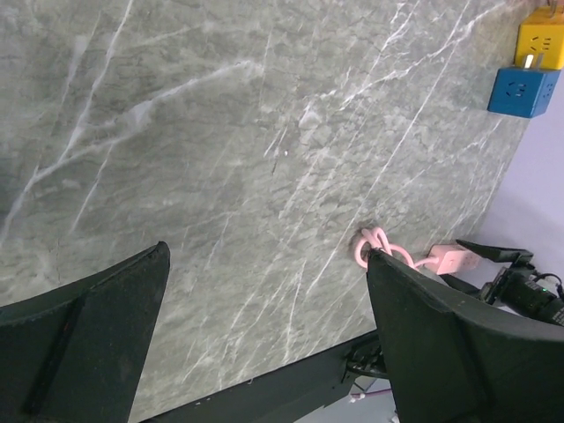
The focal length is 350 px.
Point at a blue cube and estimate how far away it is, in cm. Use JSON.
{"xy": [522, 92], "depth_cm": 46.0}
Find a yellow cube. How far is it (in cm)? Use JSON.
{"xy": [541, 31], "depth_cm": 44.9}
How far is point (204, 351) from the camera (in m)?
0.318
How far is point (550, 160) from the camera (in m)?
0.637
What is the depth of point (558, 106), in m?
0.628
